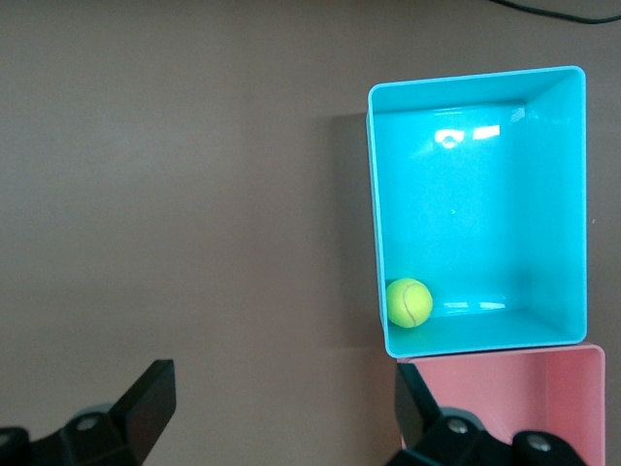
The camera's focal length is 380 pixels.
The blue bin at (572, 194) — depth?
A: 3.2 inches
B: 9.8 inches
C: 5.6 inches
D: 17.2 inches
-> D
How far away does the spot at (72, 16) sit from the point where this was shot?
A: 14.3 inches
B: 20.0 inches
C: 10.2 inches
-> B
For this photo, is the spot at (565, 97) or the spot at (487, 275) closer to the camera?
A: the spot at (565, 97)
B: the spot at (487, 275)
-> A
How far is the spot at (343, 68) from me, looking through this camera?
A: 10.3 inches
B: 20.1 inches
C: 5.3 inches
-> B
